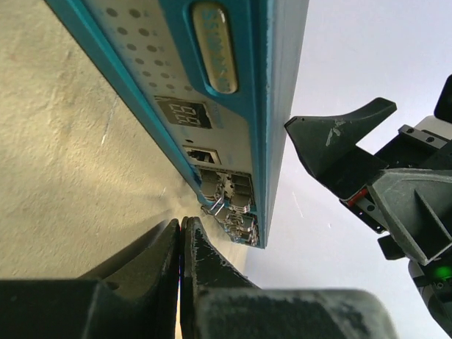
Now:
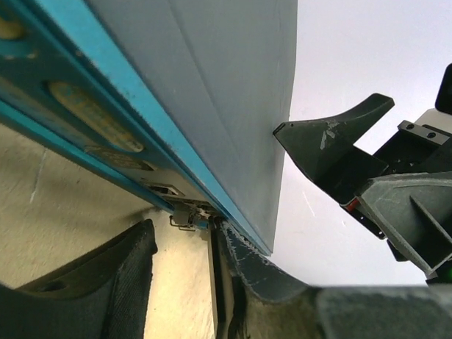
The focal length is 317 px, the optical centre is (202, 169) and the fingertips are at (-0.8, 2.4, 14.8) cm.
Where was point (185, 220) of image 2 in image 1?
[213, 192]
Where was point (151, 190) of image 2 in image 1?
[187, 157]
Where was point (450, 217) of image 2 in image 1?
[447, 212]
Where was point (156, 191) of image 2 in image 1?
[192, 158]
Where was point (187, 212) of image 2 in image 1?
[215, 184]
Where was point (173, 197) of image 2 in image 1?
[207, 166]
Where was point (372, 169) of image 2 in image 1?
[372, 168]
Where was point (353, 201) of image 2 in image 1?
[355, 196]
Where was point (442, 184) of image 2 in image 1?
[444, 181]
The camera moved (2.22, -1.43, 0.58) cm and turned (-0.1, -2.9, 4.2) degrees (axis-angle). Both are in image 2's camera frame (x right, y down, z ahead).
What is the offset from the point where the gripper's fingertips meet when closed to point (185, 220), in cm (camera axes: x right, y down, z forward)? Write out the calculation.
Match in image 1: (213, 192)
Lens distortion: small
Without the rotation = (213, 192) rotated by (0.1, 2.9, -4.2) degrees = (231, 190)
Parallax in x = 231 - 185 = 46 px
Pixels from centre = 231 - 202 = 29 px
Depth = (focal length · move right - pixels from centre · move ahead) / parallax = (317 · 2.22 - 29 · 0.58) / 46 = (703.74 - 16.82) / 46 = 686.92 / 46 = 14.9 cm
Right of the camera = (x - centre x) · depth / focal length = (185 - 202) · 14.9 / 317 = -0.8 cm
Down from the camera = (y - centre y) · depth / focal length = (220 - 169) · 14.9 / 317 = 2.4 cm
Offset = (right, down, depth) - fingertips = (-0.8, 2.4, 14.9) - (-0.8, 2.4, 14.8) = (0.0, 0.0, 0.1) cm
If I closed now, would that point be between the fingertips? yes
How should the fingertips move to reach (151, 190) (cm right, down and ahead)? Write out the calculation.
Match in image 1: (187, 157)
Lens distortion: small
Without the rotation = (187, 157) rotated by (0.1, 2.9, -4.2) degrees = (202, 157)
Parallax in x = 202 - 151 = 51 px
Pixels from centre = 202 - 202 = 0 px
Depth = (focal length · move right - pixels from centre · move ahead) / parallax = (317 · 2.22 - 0 · 0.58) / 51 = (703.74 - 0) / 51 = 703.74 / 51 = 13.8 cm
Right of the camera = (x - centre x) · depth / focal length = (151 - 202) · 13.8 / 317 = -2.2 cm
Down from the camera = (y - centre y) · depth / focal length = (190 - 169) · 13.8 / 317 = 0.9 cm
Offset = (right, down, depth) - fingertips = (-2.2, 0.9, 13.8) - (-0.8, 2.4, 14.8) = (-1.4, -1.5, -1.0) cm
If I closed now, would that point be between the fingertips? maybe
